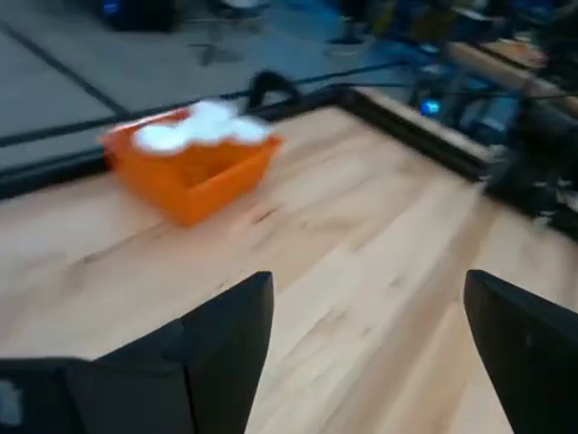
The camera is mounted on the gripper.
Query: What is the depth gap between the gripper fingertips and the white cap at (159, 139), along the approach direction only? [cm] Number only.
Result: 26.5
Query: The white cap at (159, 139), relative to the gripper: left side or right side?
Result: left
